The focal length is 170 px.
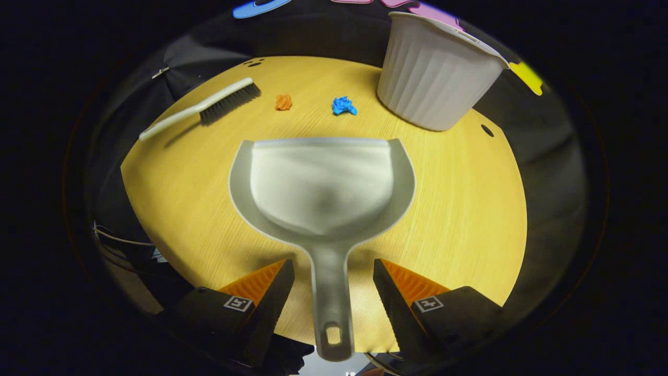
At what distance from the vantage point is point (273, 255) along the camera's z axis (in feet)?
0.517

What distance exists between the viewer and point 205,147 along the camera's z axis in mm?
209

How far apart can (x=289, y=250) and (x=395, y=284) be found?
111mm

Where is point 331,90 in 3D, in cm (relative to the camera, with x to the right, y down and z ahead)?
(-0.7, -24.4, 29.0)

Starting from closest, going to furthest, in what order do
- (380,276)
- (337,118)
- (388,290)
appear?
(388,290) → (380,276) → (337,118)

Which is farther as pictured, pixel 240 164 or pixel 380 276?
pixel 240 164

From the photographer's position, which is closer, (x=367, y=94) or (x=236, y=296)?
(x=236, y=296)

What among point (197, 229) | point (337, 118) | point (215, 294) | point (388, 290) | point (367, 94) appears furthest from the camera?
point (367, 94)

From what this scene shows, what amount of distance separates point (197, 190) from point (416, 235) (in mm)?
299

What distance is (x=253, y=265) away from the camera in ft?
0.491

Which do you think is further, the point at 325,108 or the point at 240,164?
the point at 325,108

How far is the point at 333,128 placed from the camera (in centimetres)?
23.7

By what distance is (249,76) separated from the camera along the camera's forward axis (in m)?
0.338

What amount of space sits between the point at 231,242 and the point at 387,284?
16.8 centimetres

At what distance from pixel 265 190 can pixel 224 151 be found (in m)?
0.113

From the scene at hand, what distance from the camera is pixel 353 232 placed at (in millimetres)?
170

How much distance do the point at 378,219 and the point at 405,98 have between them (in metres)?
0.221

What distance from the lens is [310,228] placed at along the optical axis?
0.171 m

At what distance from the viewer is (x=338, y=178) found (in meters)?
0.196

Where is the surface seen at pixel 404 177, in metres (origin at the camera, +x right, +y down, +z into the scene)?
(0.079, -0.019, 0.178)

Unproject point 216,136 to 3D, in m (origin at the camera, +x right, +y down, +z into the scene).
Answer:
(-0.205, -0.110, 0.220)

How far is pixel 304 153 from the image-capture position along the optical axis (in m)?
0.204

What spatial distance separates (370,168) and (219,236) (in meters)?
0.209
